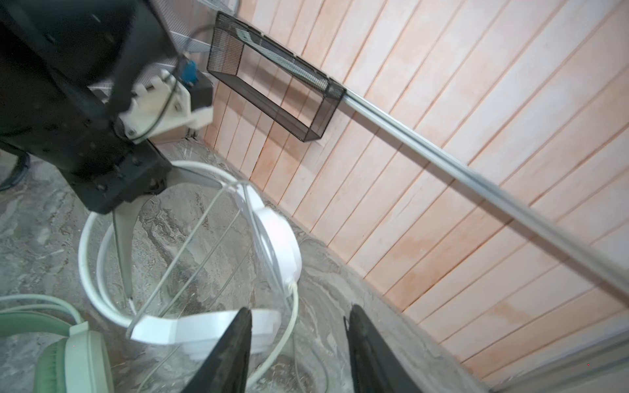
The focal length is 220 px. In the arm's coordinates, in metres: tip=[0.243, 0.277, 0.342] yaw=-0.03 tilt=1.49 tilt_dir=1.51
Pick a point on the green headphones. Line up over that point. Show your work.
Green headphones: pixel (73, 369)
Spot straight below the gripper: below the picture
Offset right in the picture ~ -0.134 m
Offset up in the picture ~ 0.044 m
Picture right, in the arm's axes = (cos(yaw), sin(yaw)) = (cos(-0.03), sin(-0.03)) = (1.000, -0.030)
Picture up, in the arm's axes = (-sin(yaw), cos(yaw)) = (0.030, 1.000)
Move = offset right * picture right + offset up * picture up = -0.134 * (1.000, -0.030) + 0.044 * (0.030, 1.000) = (-0.133, 0.048) m
New position = tip + move = (0.243, 0.277) + (-0.133, 0.048) = (0.110, 0.325) m
Length of the move = sqrt((-0.133)**2 + 0.048**2) = 0.141 m
Lined up already (within 0.02 m)? 0.141 >= 0.02, so no
